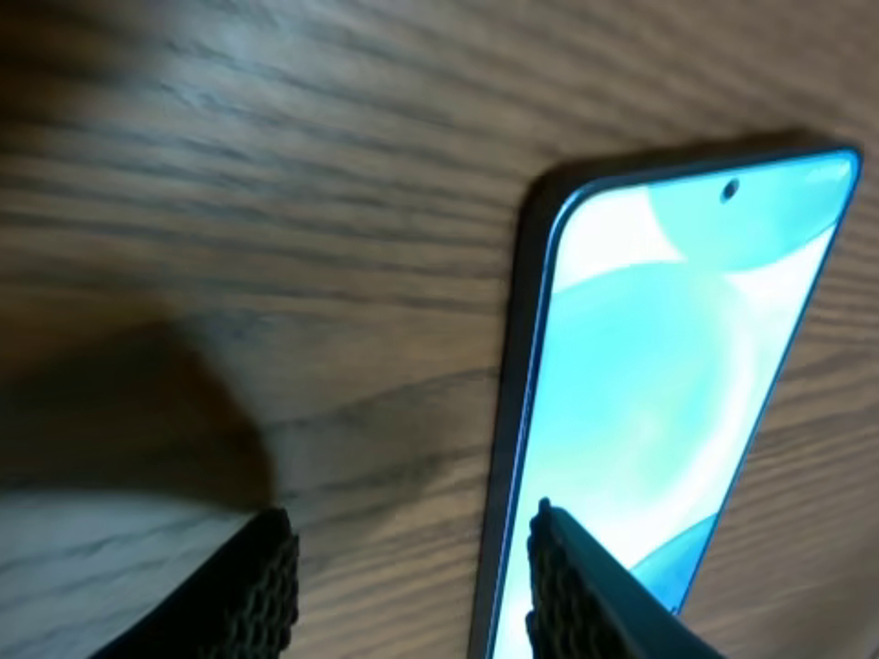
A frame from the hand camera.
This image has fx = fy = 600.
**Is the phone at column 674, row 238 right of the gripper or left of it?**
right

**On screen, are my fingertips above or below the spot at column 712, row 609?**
Above

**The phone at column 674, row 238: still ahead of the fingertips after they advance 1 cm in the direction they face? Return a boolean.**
True

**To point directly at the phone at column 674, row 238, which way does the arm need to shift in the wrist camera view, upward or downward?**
up

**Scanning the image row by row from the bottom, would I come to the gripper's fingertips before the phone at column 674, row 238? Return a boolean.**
True

